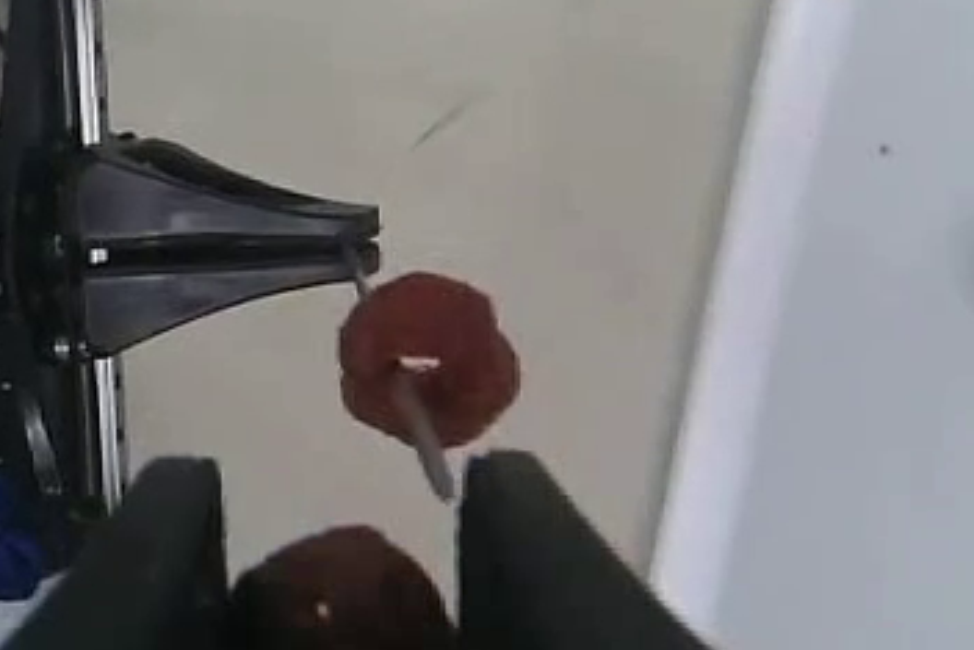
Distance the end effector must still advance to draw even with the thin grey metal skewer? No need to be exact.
1 centimeter
